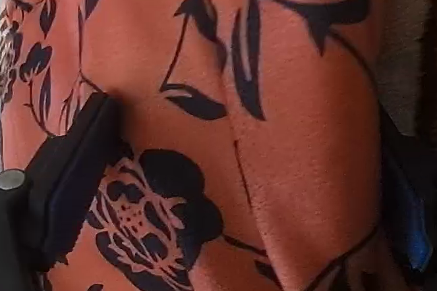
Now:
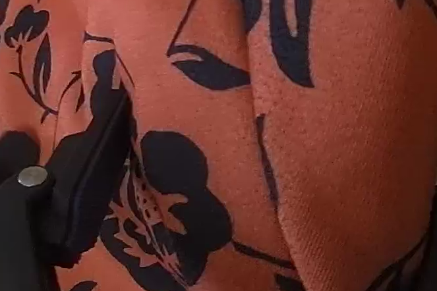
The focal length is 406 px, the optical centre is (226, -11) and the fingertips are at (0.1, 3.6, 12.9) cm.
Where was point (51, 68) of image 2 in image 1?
[51, 98]
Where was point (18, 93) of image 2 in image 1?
[29, 122]
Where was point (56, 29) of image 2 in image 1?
[56, 64]
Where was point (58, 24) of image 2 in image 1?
[58, 59]
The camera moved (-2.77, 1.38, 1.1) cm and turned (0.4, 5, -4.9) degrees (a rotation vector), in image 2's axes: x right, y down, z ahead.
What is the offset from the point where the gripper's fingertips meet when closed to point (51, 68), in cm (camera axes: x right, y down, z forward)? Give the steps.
In image 1: (51, 98)
Lens distortion: too large to triangulate
Depth by eye ≈ 15.4 cm
Right of the camera ≈ -7.2 cm
Down from the camera ≈ 3.3 cm
From the fingertips = (right, down, depth) − fingertips = (-7.2, 3.3, 15.4) − (0.1, 3.6, 12.9) = (-7.3, -0.3, 2.5) cm
Between the fingers? no
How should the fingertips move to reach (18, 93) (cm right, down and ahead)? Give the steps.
In image 1: (29, 122)
Lens distortion: too large to triangulate
Depth by eye ≈ 16.3 cm
Right of the camera ≈ -9.5 cm
Down from the camera ≈ 4.8 cm
From the fingertips = (right, down, depth) − fingertips = (-9.5, 4.8, 16.3) − (0.1, 3.6, 12.9) = (-9.6, 1.2, 3.4) cm
Between the fingers? no
